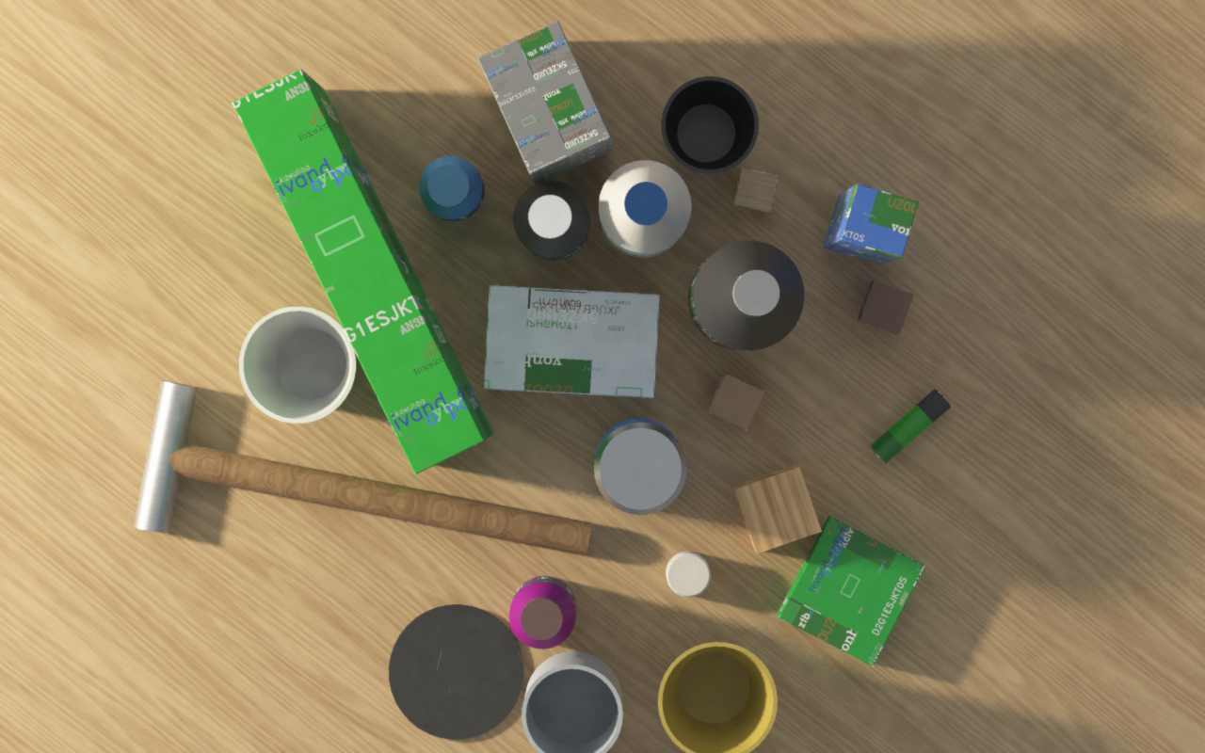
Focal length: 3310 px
The camera is separated from the box located at <850, 590> by 2.44 m.
Along the camera's viewing axis, the cylinder located at <688, 574> is 2.44 m out.
From the cup located at <710, 124> to the cylinder located at <688, 574> it is 0.33 m.
The distance of the box located at <850, 590> from the spot at pixel <577, 197> is about 0.36 m.
The picture puts the spot at pixel <799, 609> at a depth of 2.44 m.
The direct distance between the spot at pixel <826, 24> and the spot at pixel <1091, 31> works out to 0.20 m.
